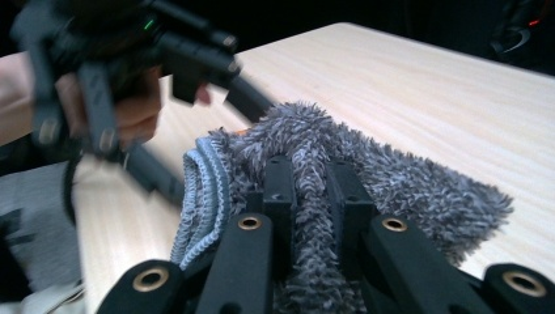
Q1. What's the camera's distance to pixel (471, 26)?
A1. 137.3 centimetres

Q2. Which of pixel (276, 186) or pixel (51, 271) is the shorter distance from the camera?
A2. Pixel (276, 186)

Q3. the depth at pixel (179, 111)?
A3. 42.2 centimetres

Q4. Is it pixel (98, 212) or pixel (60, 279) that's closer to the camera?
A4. Pixel (98, 212)

